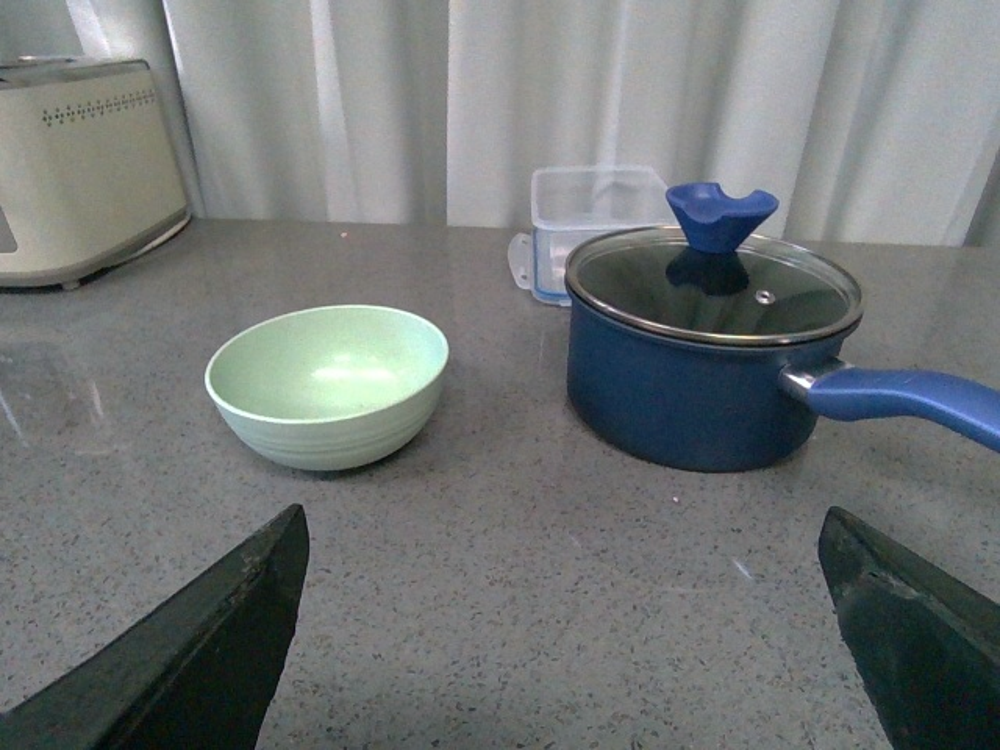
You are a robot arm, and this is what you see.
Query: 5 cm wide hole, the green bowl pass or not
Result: no
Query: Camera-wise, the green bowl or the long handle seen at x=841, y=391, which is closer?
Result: long handle
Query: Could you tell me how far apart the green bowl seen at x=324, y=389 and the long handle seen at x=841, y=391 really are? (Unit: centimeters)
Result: 29.7
